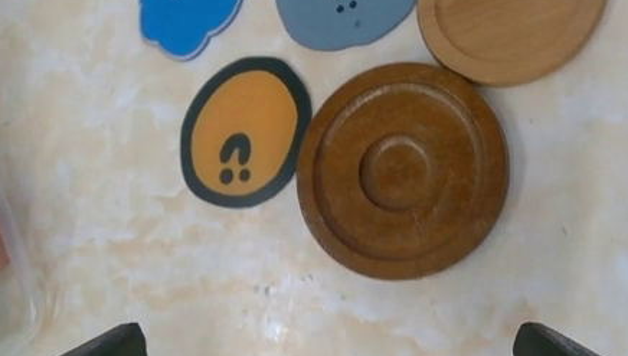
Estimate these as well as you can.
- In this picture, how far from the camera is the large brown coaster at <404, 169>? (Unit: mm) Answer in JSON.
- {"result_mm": 316}
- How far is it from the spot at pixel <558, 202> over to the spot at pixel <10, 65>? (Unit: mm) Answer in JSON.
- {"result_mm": 384}
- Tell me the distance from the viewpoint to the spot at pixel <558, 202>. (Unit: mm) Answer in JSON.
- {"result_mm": 285}
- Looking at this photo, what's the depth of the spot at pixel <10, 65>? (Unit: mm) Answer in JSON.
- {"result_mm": 463}
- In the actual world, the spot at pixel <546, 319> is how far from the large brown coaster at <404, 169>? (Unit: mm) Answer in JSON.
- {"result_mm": 100}
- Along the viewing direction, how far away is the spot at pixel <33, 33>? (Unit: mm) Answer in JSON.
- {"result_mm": 456}
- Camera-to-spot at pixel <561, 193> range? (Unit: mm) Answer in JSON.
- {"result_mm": 286}
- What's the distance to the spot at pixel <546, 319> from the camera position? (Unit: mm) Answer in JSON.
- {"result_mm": 280}
